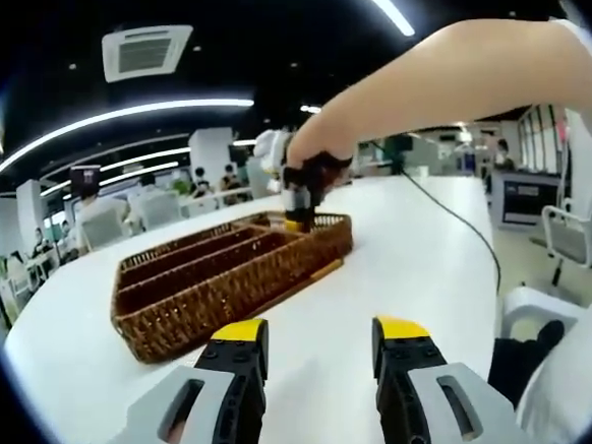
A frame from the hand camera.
depth reading for point (388, 322) = 9.1 centimetres
nearest pick (point (336, 307), point (290, 248)) = Point (336, 307)
point (370, 200) camera distance = 70.2 centimetres
sensor-to-point (144, 197) distance = 178.1 centimetres
